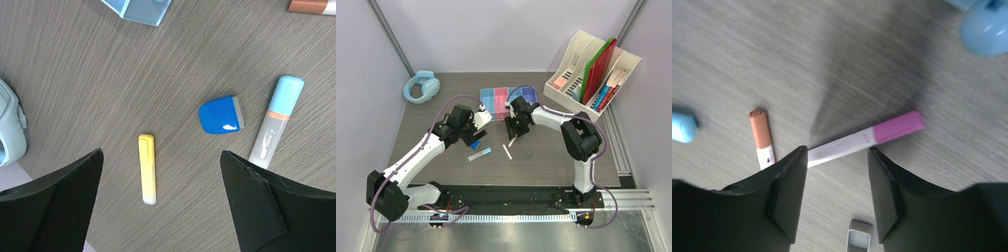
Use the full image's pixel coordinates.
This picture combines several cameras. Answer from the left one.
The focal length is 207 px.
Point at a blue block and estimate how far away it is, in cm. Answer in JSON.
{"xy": [221, 115], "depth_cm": 24.3}
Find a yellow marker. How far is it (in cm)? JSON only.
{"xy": [147, 168], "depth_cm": 31.6}
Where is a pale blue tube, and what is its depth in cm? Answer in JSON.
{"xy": [275, 121], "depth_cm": 22.5}
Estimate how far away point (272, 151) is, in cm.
23.8
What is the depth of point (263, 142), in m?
0.238
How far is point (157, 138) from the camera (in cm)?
31.3
